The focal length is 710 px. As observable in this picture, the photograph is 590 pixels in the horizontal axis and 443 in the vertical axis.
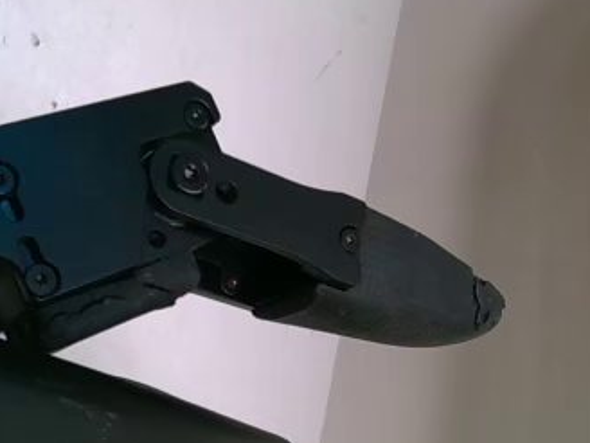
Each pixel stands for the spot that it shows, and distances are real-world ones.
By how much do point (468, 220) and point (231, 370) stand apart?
532mm

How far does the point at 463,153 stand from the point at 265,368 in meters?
0.537

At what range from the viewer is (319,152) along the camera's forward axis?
0.636 metres

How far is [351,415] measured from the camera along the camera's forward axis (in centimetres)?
80.9

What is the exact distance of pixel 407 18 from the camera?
1.036 m

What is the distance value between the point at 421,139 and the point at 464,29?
0.186 metres

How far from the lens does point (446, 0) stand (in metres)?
1.055

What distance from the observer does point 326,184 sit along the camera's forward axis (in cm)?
66.1

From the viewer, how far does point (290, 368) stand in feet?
1.968

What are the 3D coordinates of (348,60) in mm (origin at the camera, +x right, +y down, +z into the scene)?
(51, -156, 709)

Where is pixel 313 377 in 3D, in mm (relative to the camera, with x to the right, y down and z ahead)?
(17, 147, 665)

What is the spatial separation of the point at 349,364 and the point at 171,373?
1.485 ft

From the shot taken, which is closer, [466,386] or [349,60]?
[349,60]

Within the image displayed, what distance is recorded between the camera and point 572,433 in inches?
31.23

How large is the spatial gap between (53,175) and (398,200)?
87.5cm

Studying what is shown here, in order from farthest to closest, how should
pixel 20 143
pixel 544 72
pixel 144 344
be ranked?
pixel 544 72, pixel 144 344, pixel 20 143

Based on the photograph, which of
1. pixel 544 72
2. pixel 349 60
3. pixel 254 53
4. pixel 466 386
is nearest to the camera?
pixel 254 53

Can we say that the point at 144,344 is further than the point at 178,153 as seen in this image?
Yes

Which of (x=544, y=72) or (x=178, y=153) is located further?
(x=544, y=72)

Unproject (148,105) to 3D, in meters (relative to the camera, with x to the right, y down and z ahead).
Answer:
(-0.019, -0.015, 0.094)

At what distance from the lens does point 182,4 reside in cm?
38.1

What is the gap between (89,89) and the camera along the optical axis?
303 mm

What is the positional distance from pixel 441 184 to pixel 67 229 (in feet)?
2.962
